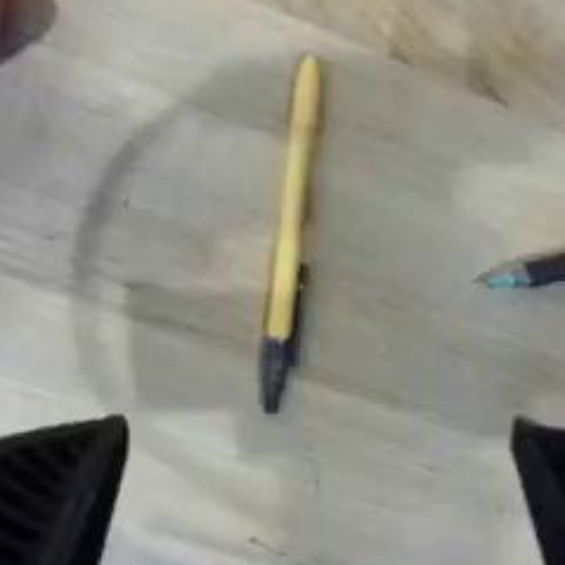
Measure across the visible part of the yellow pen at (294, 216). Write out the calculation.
True size ≈ 14.7 cm
Endpoints: (270, 412), (315, 58)
Apparent size = √((315 − 270)² + (412 − 58)²) = 357 px
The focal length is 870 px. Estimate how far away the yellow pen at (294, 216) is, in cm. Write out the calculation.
Depth = focal length × true size ÷ apparent size = 870 × 14.7 ÷ 357 = 35.8 cm
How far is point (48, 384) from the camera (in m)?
0.369
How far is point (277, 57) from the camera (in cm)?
34.3
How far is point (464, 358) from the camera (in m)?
0.384
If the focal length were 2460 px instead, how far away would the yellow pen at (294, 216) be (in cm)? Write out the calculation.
Depth = focal length × true size ÷ apparent size = 2460 × 14.7 ÷ 357 = 101.3 cm
